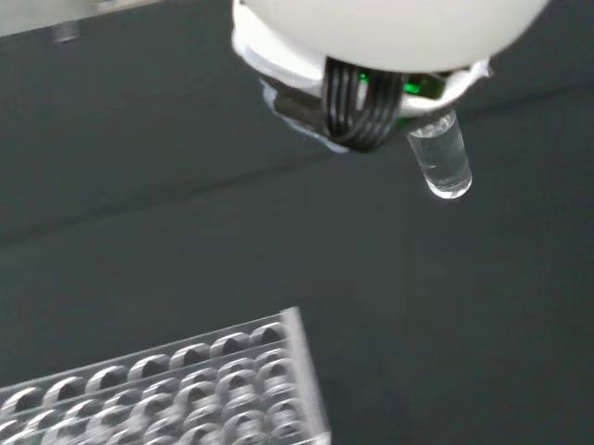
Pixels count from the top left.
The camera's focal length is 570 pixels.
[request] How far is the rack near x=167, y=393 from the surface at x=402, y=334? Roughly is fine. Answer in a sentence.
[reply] The vector from the rack near x=167, y=393 to the surface at x=402, y=334 has a length of 173 mm.
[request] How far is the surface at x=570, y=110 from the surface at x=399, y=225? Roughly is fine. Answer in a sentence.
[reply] The vector from the surface at x=570, y=110 to the surface at x=399, y=225 has a length of 232 mm.
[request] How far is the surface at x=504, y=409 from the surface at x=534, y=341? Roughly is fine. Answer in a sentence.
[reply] The vector from the surface at x=504, y=409 to the surface at x=534, y=341 has a length of 59 mm.
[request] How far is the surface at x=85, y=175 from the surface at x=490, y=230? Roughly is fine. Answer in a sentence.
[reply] The vector from the surface at x=85, y=175 to the surface at x=490, y=230 has a length of 368 mm.
